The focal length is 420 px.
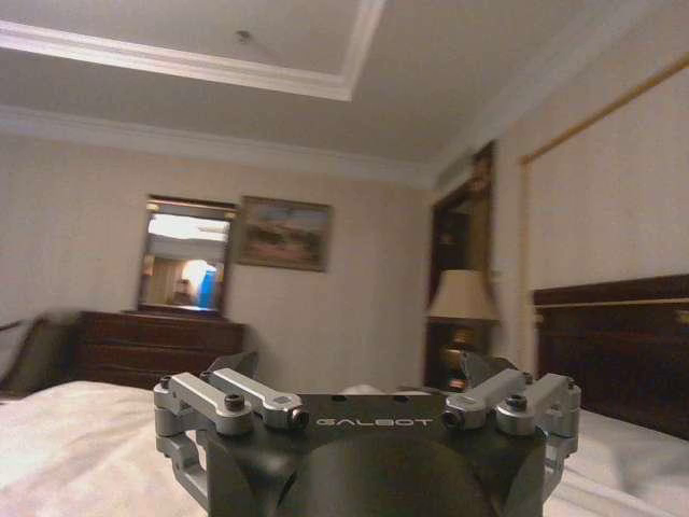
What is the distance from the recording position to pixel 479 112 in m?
2.988

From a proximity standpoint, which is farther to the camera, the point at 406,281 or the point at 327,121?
the point at 406,281

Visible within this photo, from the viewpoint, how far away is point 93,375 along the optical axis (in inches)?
113.29

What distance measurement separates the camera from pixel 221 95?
2.981m

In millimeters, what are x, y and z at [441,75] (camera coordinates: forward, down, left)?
(2607, -1155, -633)

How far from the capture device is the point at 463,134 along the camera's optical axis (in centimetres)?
326.1

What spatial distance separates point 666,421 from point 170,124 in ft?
11.925

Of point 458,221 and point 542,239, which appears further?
point 458,221

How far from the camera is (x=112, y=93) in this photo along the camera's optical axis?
3.036 meters

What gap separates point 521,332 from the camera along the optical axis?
2.247 metres

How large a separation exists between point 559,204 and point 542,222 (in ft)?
0.476

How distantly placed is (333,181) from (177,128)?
4.580 feet

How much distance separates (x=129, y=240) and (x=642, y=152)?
3.449 m

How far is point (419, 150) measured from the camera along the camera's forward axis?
12.080 feet

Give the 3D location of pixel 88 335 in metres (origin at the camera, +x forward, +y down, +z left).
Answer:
(2.896, 0.509, 1.735)

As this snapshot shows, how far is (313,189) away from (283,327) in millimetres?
1257

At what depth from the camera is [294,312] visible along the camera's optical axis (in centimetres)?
362.4

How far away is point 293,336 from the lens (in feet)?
11.799

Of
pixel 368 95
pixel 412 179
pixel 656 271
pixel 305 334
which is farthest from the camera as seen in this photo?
pixel 412 179

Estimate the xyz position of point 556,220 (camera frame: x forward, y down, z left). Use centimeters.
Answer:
(209.9, -20.8, -108.0)

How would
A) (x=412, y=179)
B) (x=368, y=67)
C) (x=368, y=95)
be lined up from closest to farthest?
1. (x=368, y=67)
2. (x=368, y=95)
3. (x=412, y=179)

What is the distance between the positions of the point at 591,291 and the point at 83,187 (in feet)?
12.044

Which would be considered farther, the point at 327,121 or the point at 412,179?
the point at 412,179
